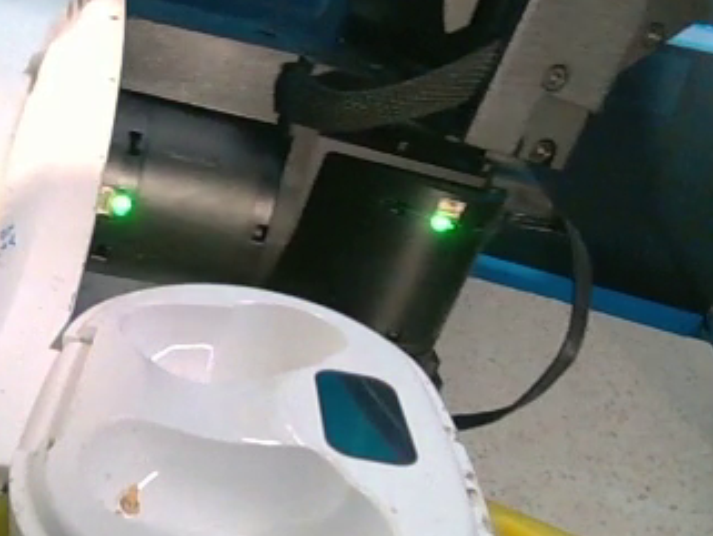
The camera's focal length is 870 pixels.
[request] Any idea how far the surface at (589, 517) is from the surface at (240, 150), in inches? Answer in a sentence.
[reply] A straight line from the surface at (589, 517) to the surface at (240, 150) would be 13.2 inches long.
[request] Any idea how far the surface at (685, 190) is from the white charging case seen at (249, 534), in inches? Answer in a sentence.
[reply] A straight line from the surface at (685, 190) to the white charging case seen at (249, 534) would be 28.3 inches long.
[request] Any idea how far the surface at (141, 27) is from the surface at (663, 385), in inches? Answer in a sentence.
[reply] A straight line from the surface at (141, 27) to the surface at (663, 385) would be 20.1 inches long.
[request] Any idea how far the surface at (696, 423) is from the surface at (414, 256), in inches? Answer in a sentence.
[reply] A straight line from the surface at (696, 423) to the surface at (414, 256) would be 16.0 inches long.
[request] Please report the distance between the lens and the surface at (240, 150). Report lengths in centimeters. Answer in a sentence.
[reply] The estimated depth of the surface at (240, 150) from the camera is 20.3 centimeters.
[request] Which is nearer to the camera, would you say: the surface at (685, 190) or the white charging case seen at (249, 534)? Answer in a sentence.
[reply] Between the surface at (685, 190) and the white charging case seen at (249, 534), the one that comes first in depth is the white charging case seen at (249, 534).
